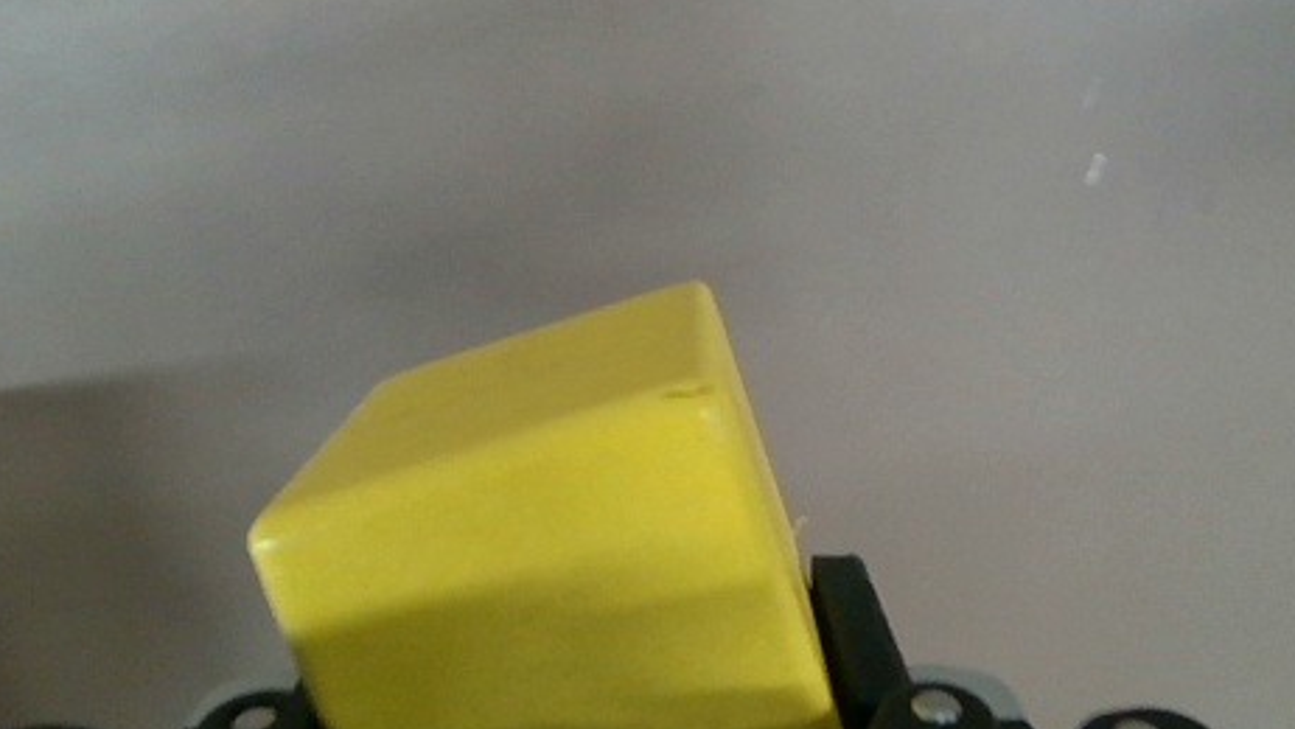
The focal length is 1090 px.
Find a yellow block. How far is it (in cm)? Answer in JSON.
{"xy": [533, 584], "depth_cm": 10.4}
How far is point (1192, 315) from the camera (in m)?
0.373
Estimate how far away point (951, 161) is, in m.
0.365
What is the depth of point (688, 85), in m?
0.365
